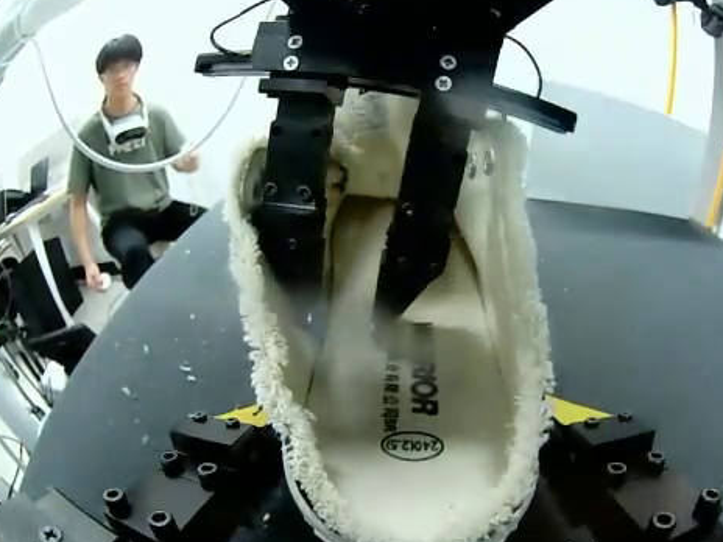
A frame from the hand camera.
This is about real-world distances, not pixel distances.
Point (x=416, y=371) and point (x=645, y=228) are 34.4 cm apart.
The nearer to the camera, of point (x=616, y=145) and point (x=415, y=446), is point (x=415, y=446).
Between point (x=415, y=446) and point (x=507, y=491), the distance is 3.1 cm.
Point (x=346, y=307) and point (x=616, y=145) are 36.6 cm apart.
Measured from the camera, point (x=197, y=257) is 25.4 cm away.
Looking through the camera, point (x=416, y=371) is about 10.8 cm away.
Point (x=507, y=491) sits 5.5 cm from the camera.
